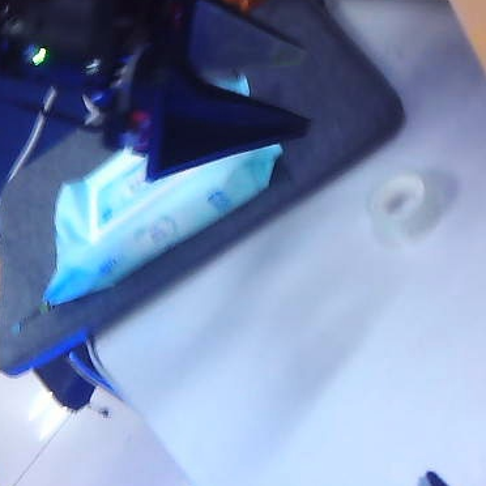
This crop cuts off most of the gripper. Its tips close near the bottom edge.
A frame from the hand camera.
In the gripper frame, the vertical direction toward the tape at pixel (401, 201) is down.
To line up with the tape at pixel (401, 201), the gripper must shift right.
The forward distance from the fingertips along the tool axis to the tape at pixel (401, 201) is 307 mm.
